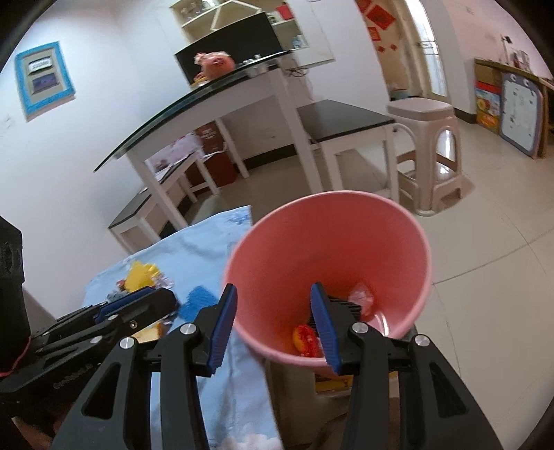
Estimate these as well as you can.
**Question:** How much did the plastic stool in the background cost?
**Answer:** I can't tell what the stool cost from a photo.

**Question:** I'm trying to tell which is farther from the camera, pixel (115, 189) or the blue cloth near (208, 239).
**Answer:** Pixel (115, 189).

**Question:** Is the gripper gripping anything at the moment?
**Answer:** No, its black fingers are open and don't appear to be holding anything.

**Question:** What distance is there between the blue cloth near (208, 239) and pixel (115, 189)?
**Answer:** 120.3 cm.

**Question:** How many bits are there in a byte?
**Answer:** Eight bits

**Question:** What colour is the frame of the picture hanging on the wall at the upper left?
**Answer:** The frame is blue.

